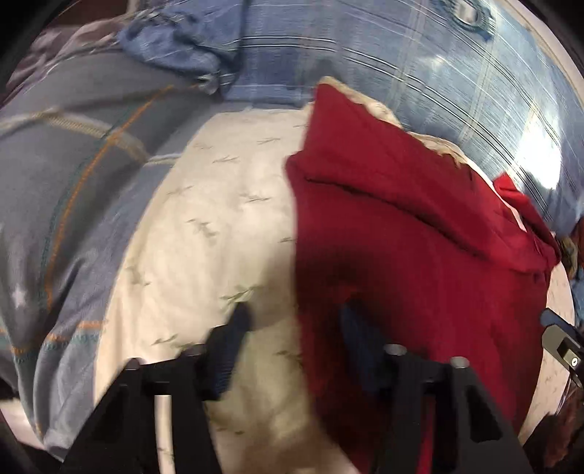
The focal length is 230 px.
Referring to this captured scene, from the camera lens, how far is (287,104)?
325mm

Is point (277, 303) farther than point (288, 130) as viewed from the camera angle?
No

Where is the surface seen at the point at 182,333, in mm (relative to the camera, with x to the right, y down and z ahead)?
(-65, 52, 119)

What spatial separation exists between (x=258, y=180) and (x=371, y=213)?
0.096 meters

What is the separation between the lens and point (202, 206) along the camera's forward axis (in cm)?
16.8

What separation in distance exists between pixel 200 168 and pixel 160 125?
0.361ft

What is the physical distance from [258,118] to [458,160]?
0.315 meters

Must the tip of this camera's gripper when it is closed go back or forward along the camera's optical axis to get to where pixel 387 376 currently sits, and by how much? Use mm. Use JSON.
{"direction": "back", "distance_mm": 60}

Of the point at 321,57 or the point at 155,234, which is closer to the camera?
the point at 155,234

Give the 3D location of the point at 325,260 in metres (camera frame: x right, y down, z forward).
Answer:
(0.022, 0.009, 0.146)

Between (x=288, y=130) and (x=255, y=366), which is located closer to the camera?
(x=255, y=366)

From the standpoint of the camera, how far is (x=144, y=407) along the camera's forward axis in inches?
1.90

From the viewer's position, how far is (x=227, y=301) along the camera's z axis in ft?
0.440

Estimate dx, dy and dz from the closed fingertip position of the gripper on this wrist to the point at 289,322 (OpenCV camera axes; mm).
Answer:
(-1, 9, -2)

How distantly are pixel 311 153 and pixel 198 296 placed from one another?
14.0cm

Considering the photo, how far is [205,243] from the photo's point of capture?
15.2 centimetres

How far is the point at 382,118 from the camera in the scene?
300 mm

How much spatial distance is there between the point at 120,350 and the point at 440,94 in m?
0.510

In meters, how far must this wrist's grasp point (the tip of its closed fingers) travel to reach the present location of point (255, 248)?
0.048

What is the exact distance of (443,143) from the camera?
31.1cm

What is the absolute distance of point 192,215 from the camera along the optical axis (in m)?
0.163

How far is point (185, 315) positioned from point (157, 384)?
0.214 feet

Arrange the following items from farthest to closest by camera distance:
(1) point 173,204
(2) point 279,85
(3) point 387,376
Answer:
1. (2) point 279,85
2. (1) point 173,204
3. (3) point 387,376

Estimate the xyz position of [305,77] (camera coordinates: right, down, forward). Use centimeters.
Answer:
(2.2, -27.1, 29.1)

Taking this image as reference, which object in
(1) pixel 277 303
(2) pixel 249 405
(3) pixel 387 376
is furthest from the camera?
(1) pixel 277 303

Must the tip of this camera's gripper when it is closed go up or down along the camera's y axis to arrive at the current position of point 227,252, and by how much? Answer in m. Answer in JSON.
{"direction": "up", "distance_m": 0.031}

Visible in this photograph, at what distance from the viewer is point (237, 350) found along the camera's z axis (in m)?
0.101
